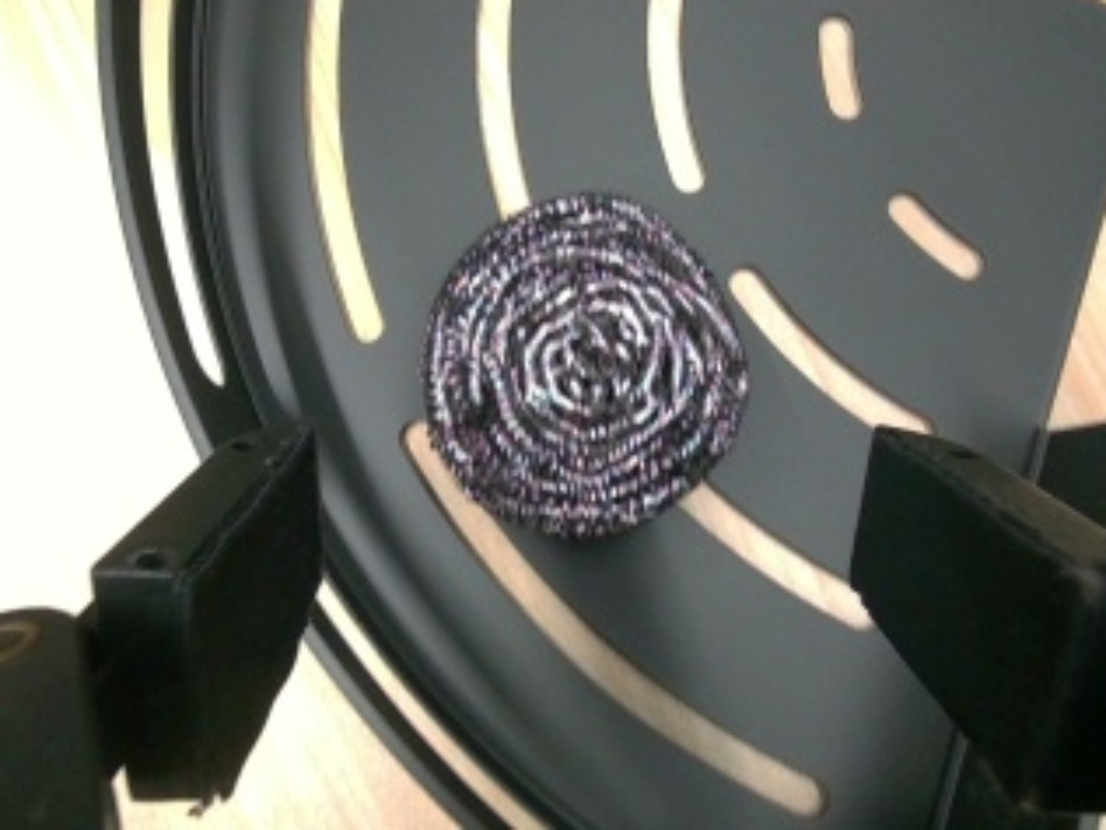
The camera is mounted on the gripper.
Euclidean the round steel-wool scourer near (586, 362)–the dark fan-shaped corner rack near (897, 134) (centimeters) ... 10.4
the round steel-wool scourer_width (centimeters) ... 5.7
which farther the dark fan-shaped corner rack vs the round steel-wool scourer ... dark fan-shaped corner rack
